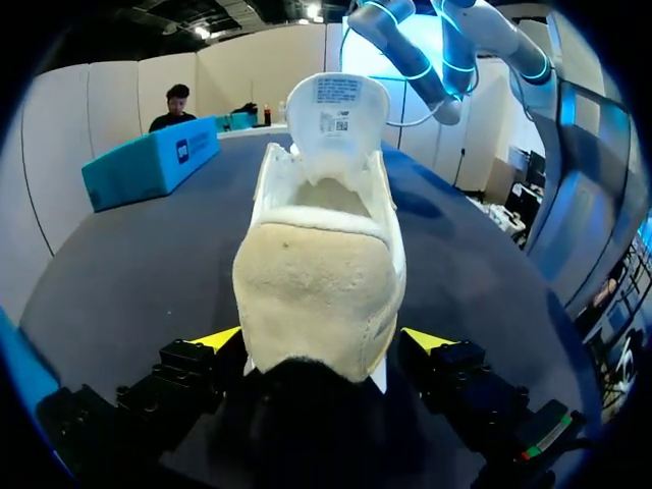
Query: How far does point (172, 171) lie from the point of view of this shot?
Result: 14.3 inches
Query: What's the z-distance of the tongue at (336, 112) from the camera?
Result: 5.7 inches
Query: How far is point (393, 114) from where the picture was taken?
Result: 70.4 inches
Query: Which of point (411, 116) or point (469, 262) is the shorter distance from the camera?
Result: Point (469, 262)
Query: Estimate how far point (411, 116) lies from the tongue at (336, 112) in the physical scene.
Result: 88.2 inches
